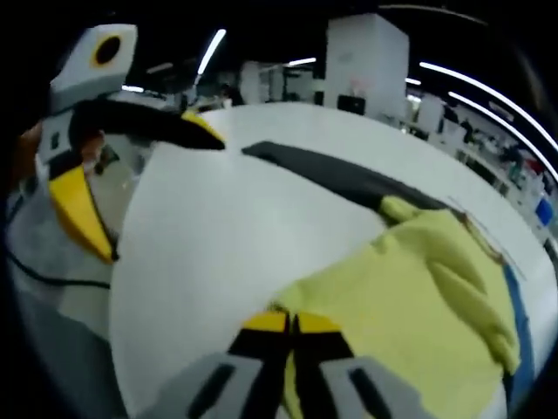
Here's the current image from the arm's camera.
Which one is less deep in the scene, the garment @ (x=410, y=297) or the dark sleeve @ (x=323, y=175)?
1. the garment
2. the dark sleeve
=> 1
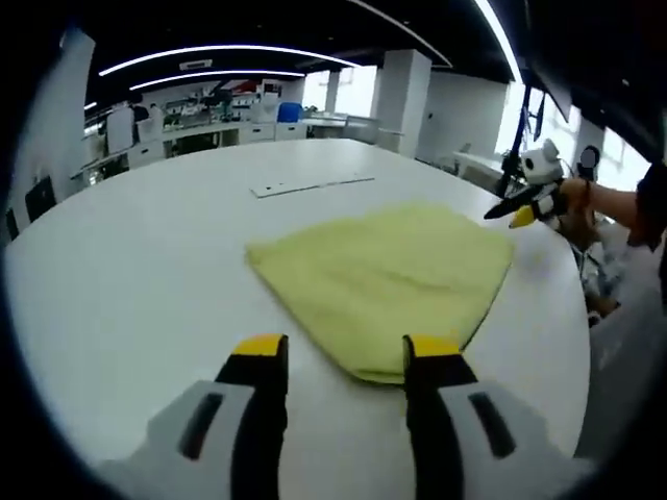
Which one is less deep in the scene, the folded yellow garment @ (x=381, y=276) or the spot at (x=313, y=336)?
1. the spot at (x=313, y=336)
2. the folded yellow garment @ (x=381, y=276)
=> 1
